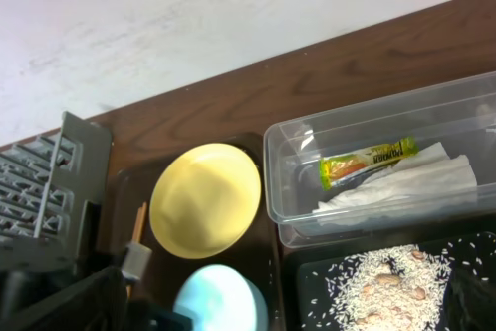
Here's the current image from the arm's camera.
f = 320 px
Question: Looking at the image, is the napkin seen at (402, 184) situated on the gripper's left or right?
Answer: To bring the tool in line with the napkin seen at (402, 184), nudge it right.

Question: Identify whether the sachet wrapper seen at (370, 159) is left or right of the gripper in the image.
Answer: Relative to the gripper, the sachet wrapper seen at (370, 159) is on the right.

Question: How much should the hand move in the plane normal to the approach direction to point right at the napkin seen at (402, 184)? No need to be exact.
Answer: Aligning the claw with the napkin seen at (402, 184) in the gripper frame takes 0.15 m right and 0.11 m down.

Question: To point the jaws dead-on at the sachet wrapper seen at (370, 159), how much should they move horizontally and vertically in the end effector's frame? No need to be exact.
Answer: The in-plane displacement from the gripper axis to the sachet wrapper seen at (370, 159) amounts to 0.12 m right and 0.08 m down.

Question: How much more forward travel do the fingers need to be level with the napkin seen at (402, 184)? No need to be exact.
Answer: To be level with the napkin seen at (402, 184), the gripper must still advance 0.30 m.

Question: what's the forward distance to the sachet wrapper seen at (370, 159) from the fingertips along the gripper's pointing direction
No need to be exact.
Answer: Along the gripper's pointing direction, the sachet wrapper seen at (370, 159) lies ahead of the fingertips by 0.33 m.

